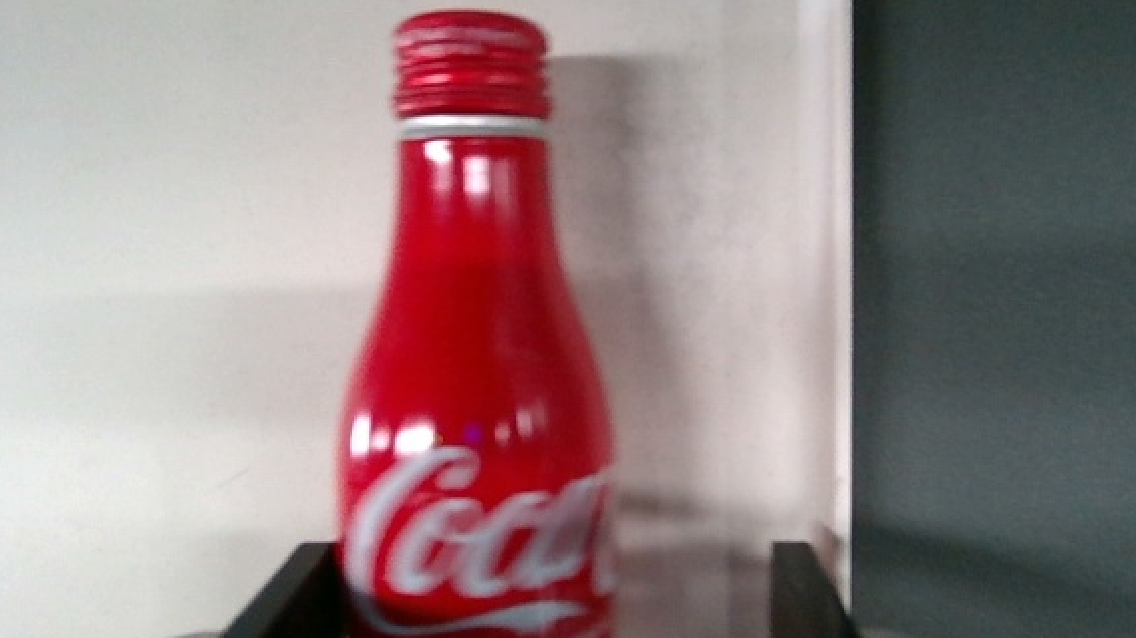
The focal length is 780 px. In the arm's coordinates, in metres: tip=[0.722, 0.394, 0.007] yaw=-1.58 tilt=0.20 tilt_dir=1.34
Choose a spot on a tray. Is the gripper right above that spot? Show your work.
Tray: at (144, 113)
Going straight down, the gripper lands at: (546, 561)
Offset right in the picture ≈ -0.117 m
Offset up in the picture ≈ 0.098 m
Picture right, in the arm's axes = (cos(yaw), sin(yaw)) = (cos(-1.58), sin(-1.58)) = (-0.009, -1.000)
Picture up, in the arm's axes = (-sin(yaw), cos(yaw)) = (1.000, -0.009)
Move = offset right × picture right + offset up × picture up = -0.117 × (-0.009, -1.000) + 0.098 × (1.000, -0.009) = (0.099, 0.116) m
Goal = tip + move = (0.722, 0.394) + (0.099, 0.116) = (0.821, 0.510) m
Distance to move = √(0.099² + 0.116²) = 0.153 m
Lined up (within 0.02 m)? 0.153 ≥ 0.02, so no
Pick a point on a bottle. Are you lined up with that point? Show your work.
Bottle: at (474, 477)
Going straight down, the gripper lands at: (546, 561)
Offset right in the picture ≈ -0.006 m
Offset up in the picture ≈ 0.024 m
Picture right, in the arm's axes = (cos(yaw), sin(yaw)) = (cos(-1.58), sin(-1.58)) = (-0.009, -1.000)
Picture up, in the arm's axes = (-sin(yaw), cos(yaw)) = (1.000, -0.009)
Move = offset right × picture right + offset up × picture up = -0.006 × (-0.009, -1.000) + 0.024 × (1.000, -0.009) = (0.024, 0.006) m
Goal = tip + move = (0.722, 0.394) + (0.024, 0.006) = (0.746, 0.400) m
Distance to move = √(0.024² + 0.006²) = 0.025 m
Lined up (within 0.02 m)? 0.025 ≥ 0.02, so no
